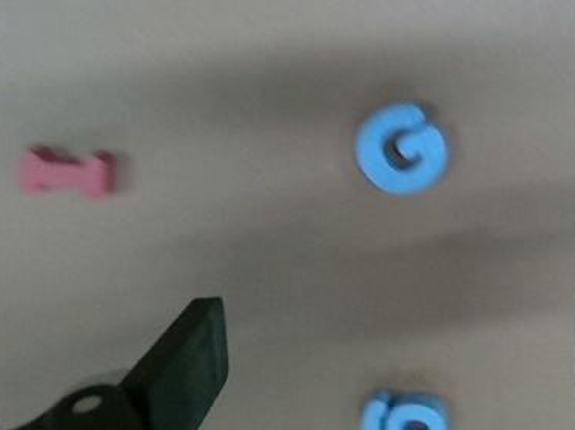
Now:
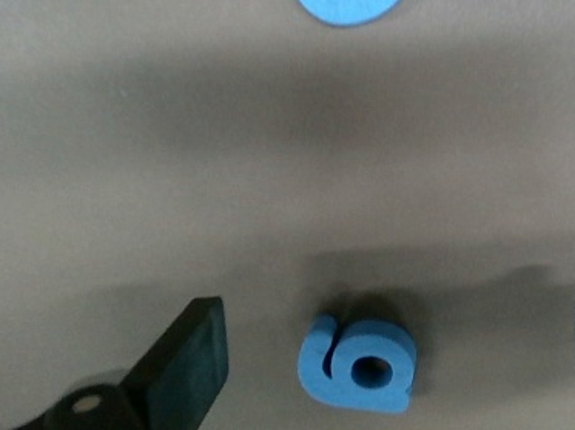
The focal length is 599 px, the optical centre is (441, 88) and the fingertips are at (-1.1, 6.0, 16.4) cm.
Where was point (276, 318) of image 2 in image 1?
[345, 392]
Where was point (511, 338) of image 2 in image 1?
[516, 403]
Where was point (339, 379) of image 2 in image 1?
out of view
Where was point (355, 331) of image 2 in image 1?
[403, 401]
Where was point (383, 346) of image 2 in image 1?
[423, 412]
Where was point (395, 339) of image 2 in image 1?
[431, 407]
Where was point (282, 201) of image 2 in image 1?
[350, 309]
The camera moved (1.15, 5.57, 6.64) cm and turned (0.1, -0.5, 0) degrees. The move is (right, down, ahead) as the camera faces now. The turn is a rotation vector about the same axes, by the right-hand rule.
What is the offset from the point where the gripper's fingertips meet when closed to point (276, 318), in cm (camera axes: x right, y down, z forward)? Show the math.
Same point in image 1: (345, 392)
Lens distortion: small
Corrected for the turn = (345, 392) rotated by (-0.1, 0.5, 0) degrees = (350, 393)
Disparity in y = 393 - 318 = 75 px
Pixels from centre = 393 - 88 = 305 px
Depth = (focal length * move down - pixels from centre * move ahead) / disparity = (599 * 5.57 - 305 * 6.64) / 75 = (3336.43 - 2025.2) / 75 = 1311.23 / 75 = 17.5 cm
Right of the camera = (x - centre x) * depth / focal length = (276 - 441) * 17.5 / 599 = -4.8 cm
Down from the camera = (y - centre y) * depth / focal length = (318 - 88) * 17.5 / 599 = 6.7 cm
Offset = (right, down, depth) - fingertips = (-4.8, 6.7, 17.5) - (-1.1, 6.0, 16.4) = (-3.7, 0.7, 1.1) cm
Would closing now pinch that exact spot? maybe
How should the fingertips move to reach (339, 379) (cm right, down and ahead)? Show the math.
Same point in image 1: out of view, so can't triangulate
Depth by eye ≈ 16.7 cm
Right of the camera = (x - centre x) * depth / focal length = (339 - 441) * 16.7 / 599 = -2.8 cm
Down from the camera = (y - centre y) * depth / focal length = (379 - 88) * 16.7 / 599 = 8.1 cm
Offset = (right, down, depth) - fingertips = (-2.8, 8.1, 16.7) - (-1.1, 6.0, 16.4) = (-1.7, 2.1, 0.3) cm
Would closing now pinch that exact spot? no
